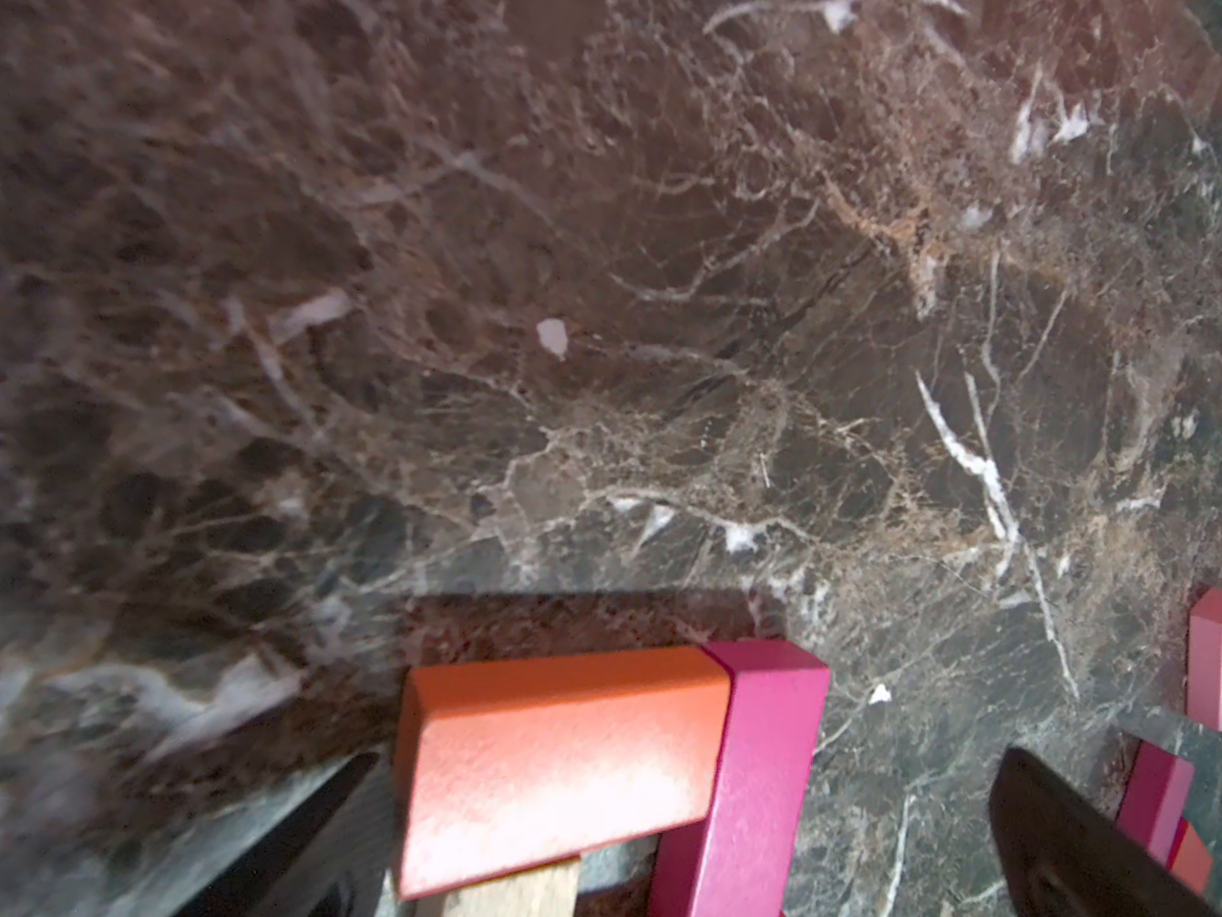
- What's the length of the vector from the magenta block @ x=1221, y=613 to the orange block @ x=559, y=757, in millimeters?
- About 346 millimeters
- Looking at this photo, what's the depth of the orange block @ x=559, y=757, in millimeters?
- About 107 millimeters
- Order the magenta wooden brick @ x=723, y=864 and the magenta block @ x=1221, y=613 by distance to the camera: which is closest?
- The magenta wooden brick
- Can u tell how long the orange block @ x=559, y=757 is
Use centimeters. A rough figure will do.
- About 6 centimeters
